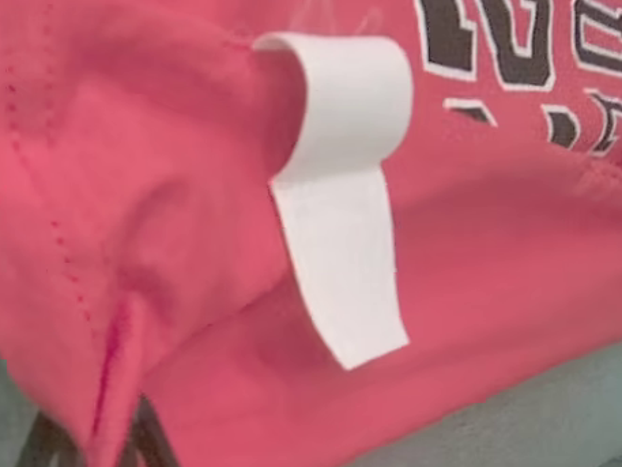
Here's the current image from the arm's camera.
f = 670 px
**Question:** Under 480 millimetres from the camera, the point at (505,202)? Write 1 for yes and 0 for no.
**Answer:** 1

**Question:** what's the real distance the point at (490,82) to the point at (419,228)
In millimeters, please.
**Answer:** about 56 millimetres

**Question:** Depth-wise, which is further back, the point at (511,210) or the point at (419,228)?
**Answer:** the point at (511,210)

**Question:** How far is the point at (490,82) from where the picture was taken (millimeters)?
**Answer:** about 216 millimetres

